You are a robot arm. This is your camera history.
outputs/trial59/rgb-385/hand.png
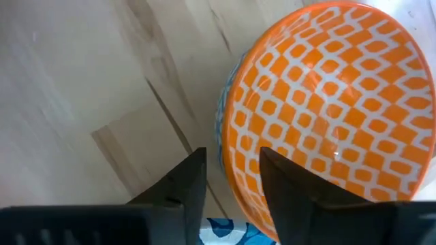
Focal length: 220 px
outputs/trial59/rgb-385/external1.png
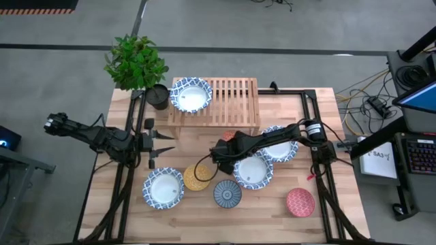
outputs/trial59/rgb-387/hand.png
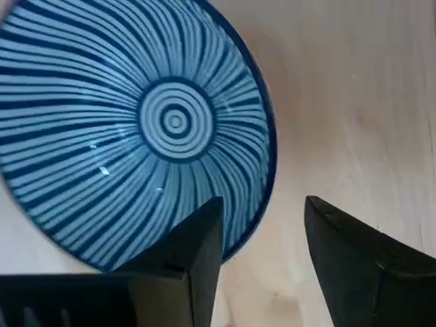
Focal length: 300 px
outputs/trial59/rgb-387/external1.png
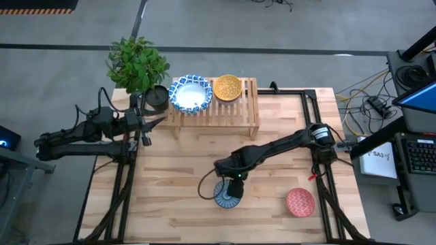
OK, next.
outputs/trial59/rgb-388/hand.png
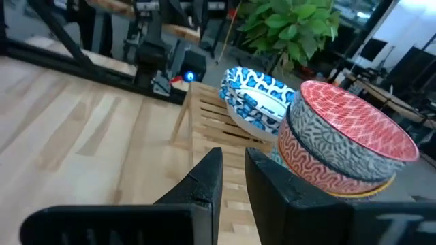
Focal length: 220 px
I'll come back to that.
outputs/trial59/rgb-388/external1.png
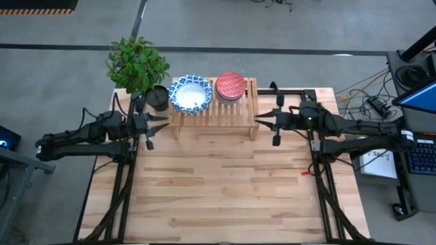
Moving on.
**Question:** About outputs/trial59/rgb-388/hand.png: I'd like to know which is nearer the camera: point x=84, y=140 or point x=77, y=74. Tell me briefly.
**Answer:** That's point x=84, y=140.

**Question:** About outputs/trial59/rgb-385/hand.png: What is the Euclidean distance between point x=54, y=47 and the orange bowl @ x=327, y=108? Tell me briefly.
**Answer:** Best guess: 17.2 cm.

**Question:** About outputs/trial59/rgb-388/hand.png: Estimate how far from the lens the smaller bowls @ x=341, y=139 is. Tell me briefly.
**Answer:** 17.7 cm or so.

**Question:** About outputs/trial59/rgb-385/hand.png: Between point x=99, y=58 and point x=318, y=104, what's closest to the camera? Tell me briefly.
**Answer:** Point x=99, y=58 is closer.

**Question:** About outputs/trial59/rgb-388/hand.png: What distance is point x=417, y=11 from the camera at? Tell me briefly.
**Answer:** The depth is 432.3 cm.

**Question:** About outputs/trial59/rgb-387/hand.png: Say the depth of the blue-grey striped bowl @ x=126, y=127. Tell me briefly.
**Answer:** 16.5 cm or so.

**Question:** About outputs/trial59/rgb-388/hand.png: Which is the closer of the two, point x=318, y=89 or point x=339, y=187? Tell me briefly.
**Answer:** Point x=339, y=187.

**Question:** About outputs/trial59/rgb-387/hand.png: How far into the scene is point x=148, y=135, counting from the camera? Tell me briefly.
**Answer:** I'd say 16.6 cm.

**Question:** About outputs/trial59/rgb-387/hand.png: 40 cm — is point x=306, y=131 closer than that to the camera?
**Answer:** yes

